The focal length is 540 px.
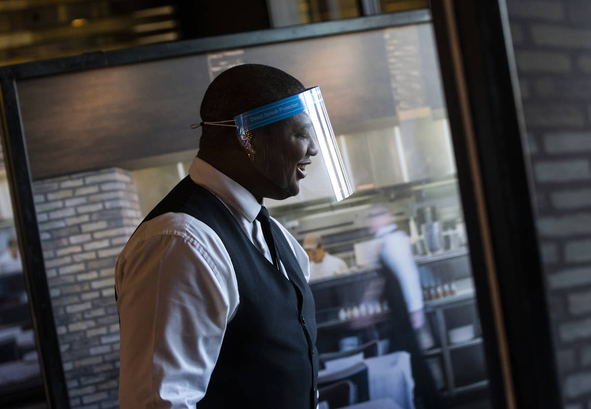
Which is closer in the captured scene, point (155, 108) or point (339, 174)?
point (339, 174)

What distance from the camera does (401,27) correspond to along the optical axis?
7.67 ft

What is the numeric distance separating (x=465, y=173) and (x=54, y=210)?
197 cm

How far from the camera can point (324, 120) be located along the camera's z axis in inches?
57.7

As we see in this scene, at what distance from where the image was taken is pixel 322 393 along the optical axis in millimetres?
2279

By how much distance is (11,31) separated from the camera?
14.0ft

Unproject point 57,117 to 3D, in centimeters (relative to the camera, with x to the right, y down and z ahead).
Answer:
(-93, -34, 212)

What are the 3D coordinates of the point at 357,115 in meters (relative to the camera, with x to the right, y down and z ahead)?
(0.27, -0.38, 2.33)

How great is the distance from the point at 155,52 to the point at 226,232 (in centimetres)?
123

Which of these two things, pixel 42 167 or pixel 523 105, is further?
pixel 42 167

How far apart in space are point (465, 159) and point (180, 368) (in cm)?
72

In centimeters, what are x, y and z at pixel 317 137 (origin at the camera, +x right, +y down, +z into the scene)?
(6, -18, 143)

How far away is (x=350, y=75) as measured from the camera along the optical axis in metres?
2.32

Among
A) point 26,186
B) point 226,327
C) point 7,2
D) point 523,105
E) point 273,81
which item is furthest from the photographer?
point 7,2

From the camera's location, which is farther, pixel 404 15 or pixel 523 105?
pixel 404 15

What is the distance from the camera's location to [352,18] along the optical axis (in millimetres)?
2299

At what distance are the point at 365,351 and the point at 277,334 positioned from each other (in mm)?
1224

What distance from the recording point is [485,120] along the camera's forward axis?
1.51 ft

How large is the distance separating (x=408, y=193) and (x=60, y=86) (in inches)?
58.2

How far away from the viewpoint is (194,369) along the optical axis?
103cm

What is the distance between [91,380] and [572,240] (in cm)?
206

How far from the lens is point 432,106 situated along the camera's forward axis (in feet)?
7.79

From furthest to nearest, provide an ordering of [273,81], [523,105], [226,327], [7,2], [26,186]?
1. [7,2]
2. [26,186]
3. [273,81]
4. [226,327]
5. [523,105]
